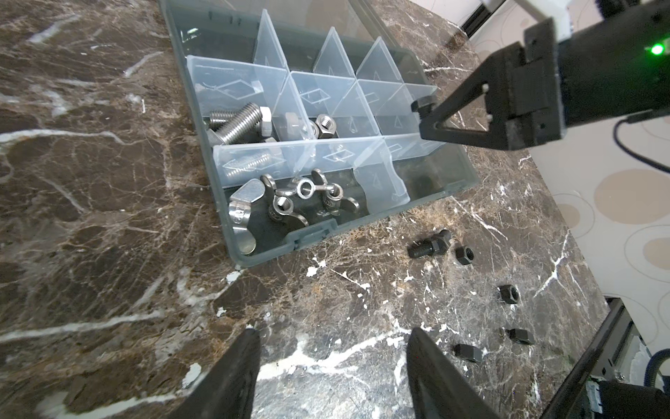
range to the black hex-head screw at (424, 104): 8.9 inches
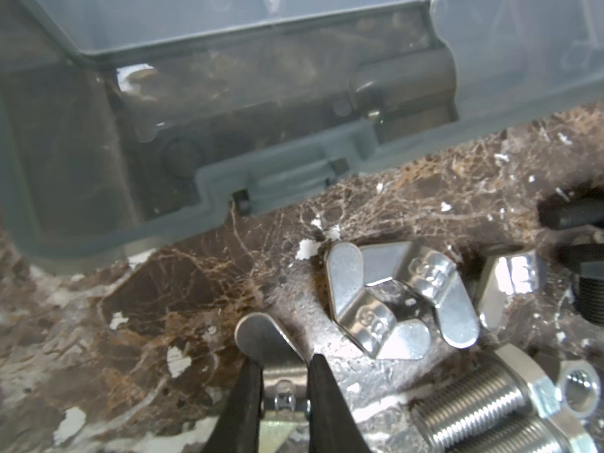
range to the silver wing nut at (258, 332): 3.3 inches
